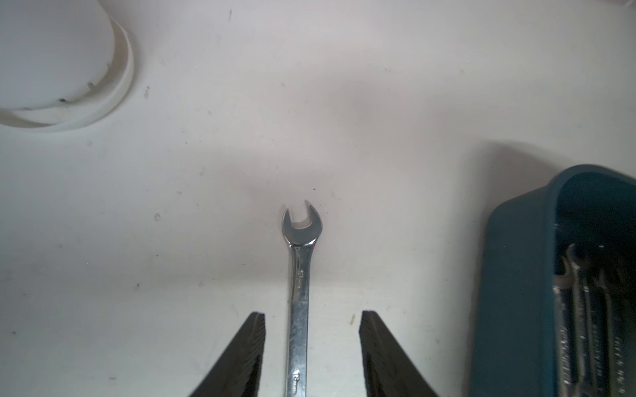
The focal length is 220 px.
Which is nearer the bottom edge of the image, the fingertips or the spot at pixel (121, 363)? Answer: The spot at pixel (121, 363)
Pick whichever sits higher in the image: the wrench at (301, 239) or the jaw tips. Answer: The wrench at (301, 239)
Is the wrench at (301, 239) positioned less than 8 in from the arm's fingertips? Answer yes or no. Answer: Yes
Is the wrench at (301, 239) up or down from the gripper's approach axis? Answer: Down
